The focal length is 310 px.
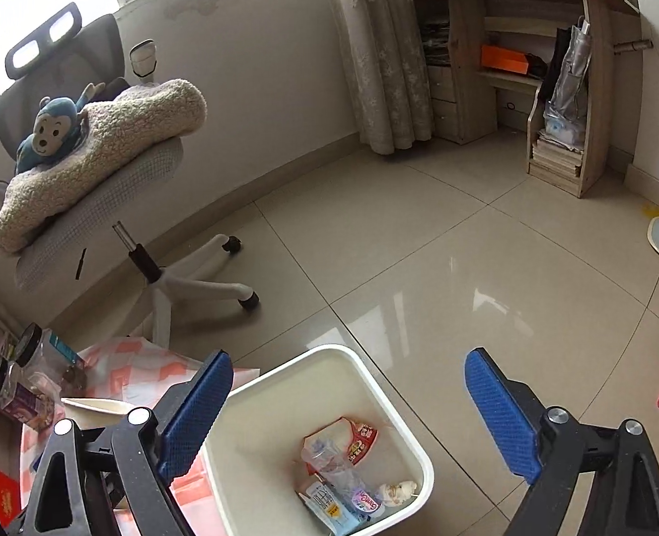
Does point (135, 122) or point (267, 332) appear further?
point (267, 332)

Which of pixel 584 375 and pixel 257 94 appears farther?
pixel 257 94

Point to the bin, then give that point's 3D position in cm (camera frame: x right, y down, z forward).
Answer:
(251,487), at (-11.0, 29.0, 32.3)

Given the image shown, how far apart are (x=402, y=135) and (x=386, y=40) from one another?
1.342 ft

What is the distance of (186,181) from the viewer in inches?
45.87

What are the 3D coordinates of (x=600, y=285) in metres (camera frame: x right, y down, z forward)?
(0.672, 0.043, 0.539)

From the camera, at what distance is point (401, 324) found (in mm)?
674

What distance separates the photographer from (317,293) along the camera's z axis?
81.6 centimetres

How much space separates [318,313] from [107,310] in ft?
3.41

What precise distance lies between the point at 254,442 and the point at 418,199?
0.88m

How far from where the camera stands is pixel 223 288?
78.2cm

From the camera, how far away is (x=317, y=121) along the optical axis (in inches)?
50.17

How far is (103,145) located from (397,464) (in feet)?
2.42

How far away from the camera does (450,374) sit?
555 mm

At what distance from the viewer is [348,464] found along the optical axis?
16.69 inches

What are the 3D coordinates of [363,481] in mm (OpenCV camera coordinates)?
(49, 349, 411)

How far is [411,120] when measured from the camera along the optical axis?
114.5 cm
